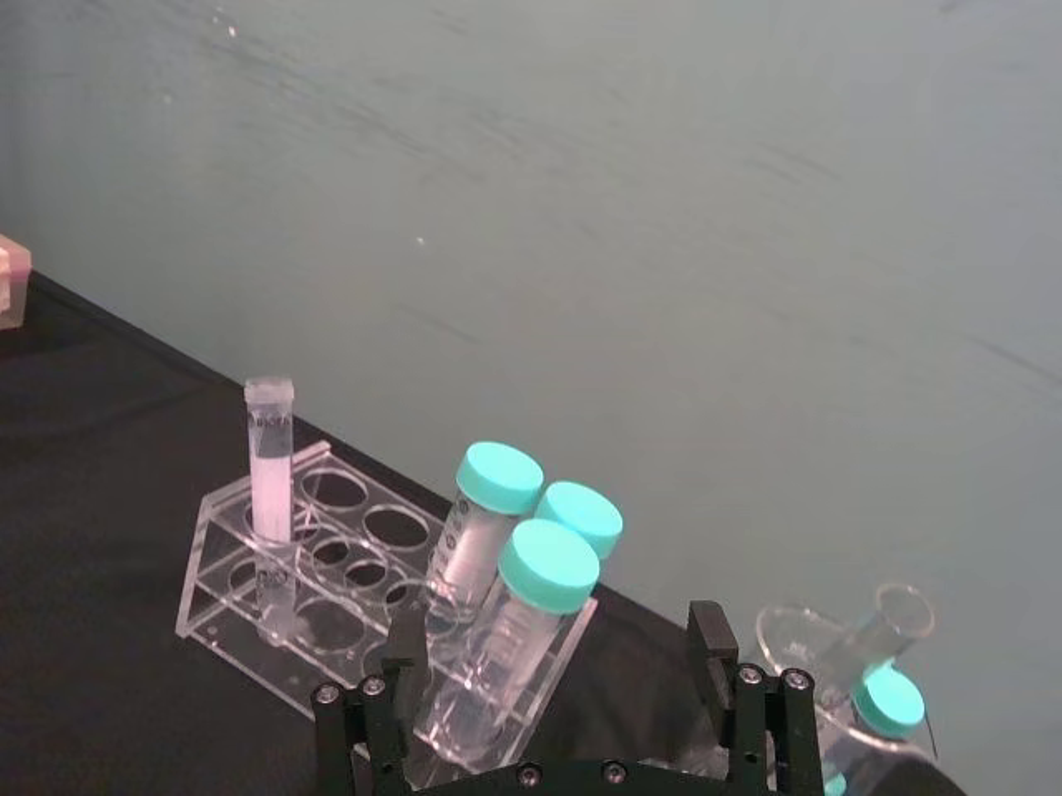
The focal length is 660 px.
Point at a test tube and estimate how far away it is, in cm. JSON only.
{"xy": [267, 485], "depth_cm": 25.8}
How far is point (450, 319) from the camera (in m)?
0.801
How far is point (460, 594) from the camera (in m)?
0.283
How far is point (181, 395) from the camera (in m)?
0.443
